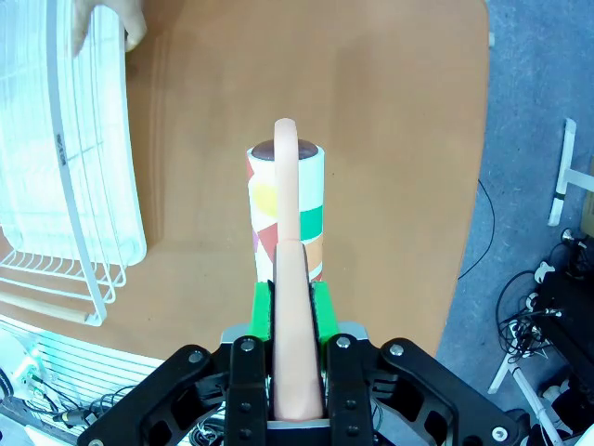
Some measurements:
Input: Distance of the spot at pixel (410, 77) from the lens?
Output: roughly 363 mm
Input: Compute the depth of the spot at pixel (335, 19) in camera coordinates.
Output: roughly 343 mm
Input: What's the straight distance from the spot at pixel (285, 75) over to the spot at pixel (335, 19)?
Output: roughly 94 mm
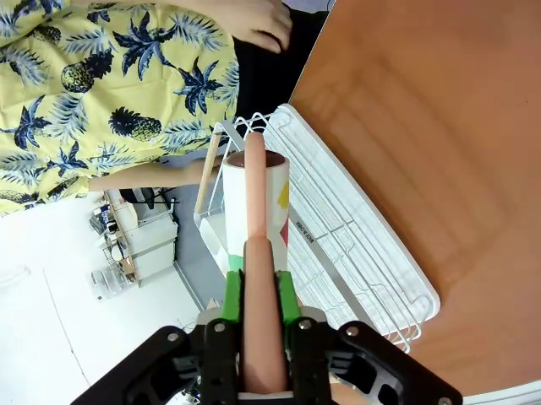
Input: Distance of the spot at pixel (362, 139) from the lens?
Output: roughly 402 mm
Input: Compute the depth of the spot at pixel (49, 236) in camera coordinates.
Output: roughly 4067 mm
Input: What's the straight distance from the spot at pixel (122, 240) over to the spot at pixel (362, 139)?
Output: roughly 4245 mm
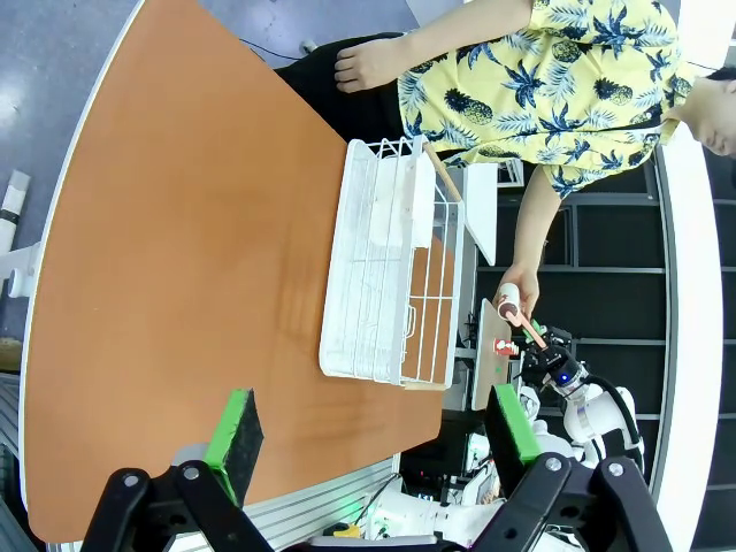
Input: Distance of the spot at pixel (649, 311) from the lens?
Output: roughly 3229 mm
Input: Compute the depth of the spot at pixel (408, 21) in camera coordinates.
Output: roughly 3058 mm
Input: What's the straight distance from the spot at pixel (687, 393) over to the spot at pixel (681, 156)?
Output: roughly 2231 mm
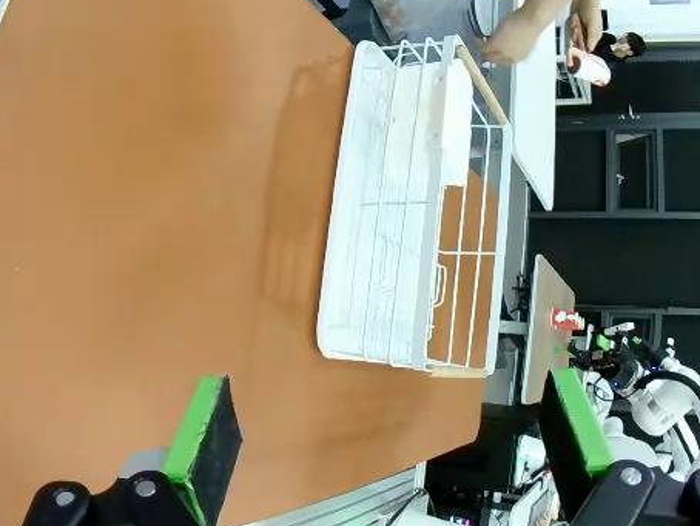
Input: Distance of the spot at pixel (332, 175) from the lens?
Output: roughly 674 mm
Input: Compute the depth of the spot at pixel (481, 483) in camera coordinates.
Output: roughly 1873 mm
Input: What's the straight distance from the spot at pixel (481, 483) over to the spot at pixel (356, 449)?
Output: roughly 1332 mm
